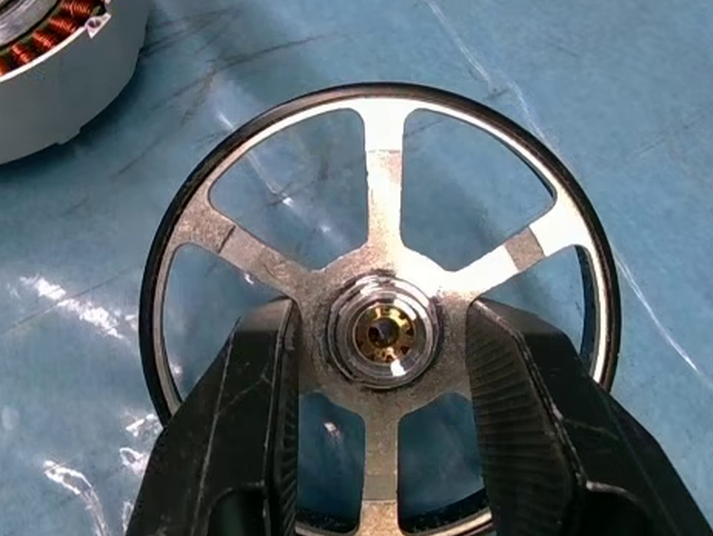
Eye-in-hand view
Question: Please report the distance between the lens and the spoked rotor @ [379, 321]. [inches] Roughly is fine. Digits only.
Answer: 4

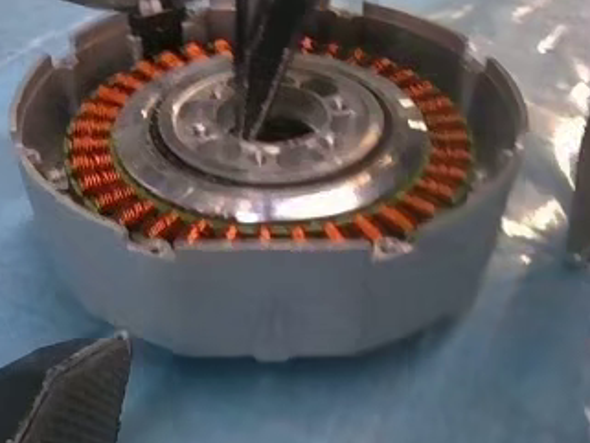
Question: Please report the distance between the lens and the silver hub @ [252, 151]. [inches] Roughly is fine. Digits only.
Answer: 5

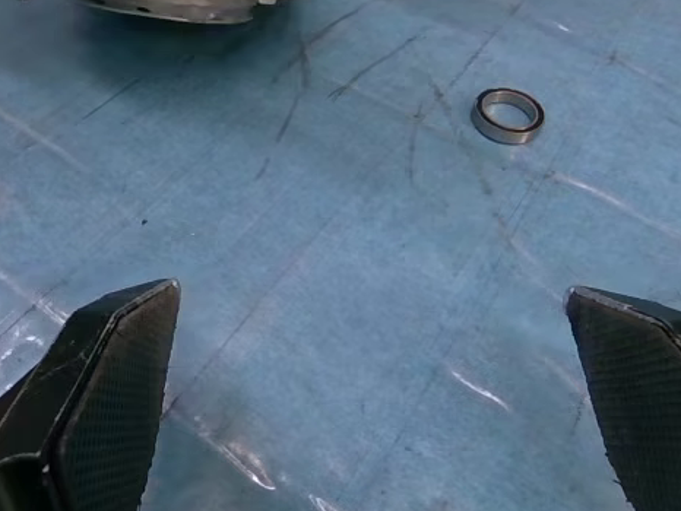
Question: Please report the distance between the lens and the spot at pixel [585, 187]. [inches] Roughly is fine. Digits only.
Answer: 6

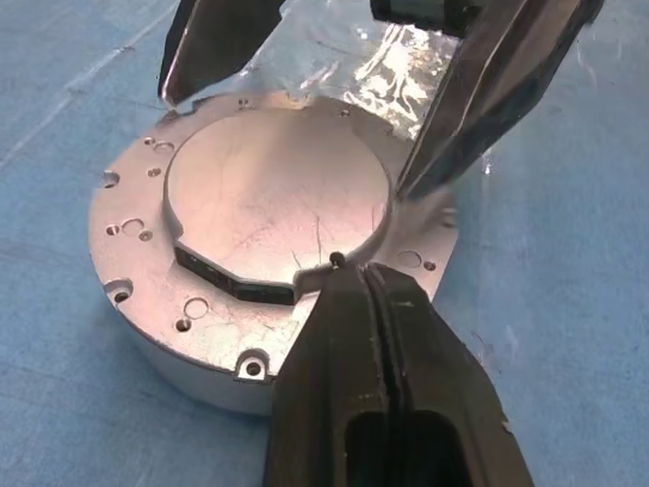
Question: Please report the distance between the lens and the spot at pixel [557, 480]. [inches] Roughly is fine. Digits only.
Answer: 4

